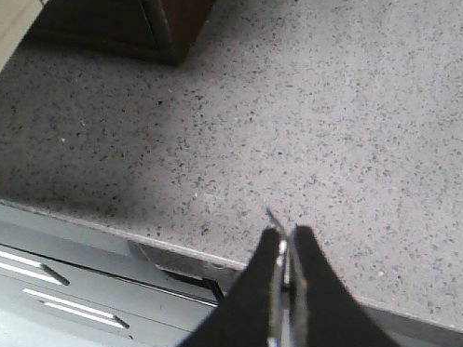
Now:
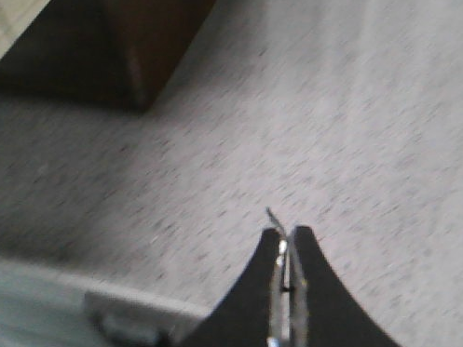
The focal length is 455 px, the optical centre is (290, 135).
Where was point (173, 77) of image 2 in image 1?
[206, 28]
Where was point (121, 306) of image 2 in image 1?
[167, 259]
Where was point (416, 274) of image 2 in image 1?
[457, 235]
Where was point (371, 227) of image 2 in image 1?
[411, 187]
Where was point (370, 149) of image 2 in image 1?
[411, 105]
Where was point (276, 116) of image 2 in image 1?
[313, 70]
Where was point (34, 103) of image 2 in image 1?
[69, 55]
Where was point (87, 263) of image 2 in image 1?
[132, 218]
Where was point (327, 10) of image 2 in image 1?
out of view
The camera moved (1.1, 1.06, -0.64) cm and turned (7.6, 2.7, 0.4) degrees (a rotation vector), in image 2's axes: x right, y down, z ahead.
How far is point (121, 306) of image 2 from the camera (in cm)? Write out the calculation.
Match in image 1: (167, 259)
Lens distortion: small
With the camera's turn undone = (167, 259) rotated by (-7.6, -2.7, -0.4) degrees = (138, 330)
Shift in y = 330 - 306 = 24 px
Pixels from centre = 330 - 135 = 195 px
Depth = (focal length * move down - pixels from centre * move ahead) / shift = (455 * 1.06 - 195 * (-0.64)) / 24 = (482.3 - (-124.8)) / 24 = 607.1 / 24 = 25.3 cm
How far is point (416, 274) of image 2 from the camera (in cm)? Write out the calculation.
Match in image 1: (457, 235)
Lens distortion: small
With the camera's turn undone = (457, 235) rotated by (-7.6, -2.7, -0.4) degrees = (440, 297)
Shift in x = 440 - 416 = 24 px
Pixels from centre = 440 - 290 = 150 px
Depth = (focal length * move right - pixels from centre * move ahead) / shift = (455 * 1.1 - 150 * (-0.64)) / 24 = (500.5 - (-96)) / 24 = 596.5 / 24 = 24.9 cm
